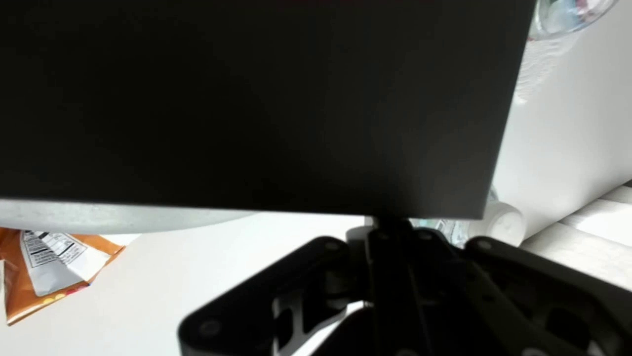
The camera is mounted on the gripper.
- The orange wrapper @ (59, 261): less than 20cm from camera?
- no
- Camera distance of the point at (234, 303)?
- 9.3cm.
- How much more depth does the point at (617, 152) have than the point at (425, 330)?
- Just about 45.9cm.
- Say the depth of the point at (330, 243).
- Looks like 12.0cm.
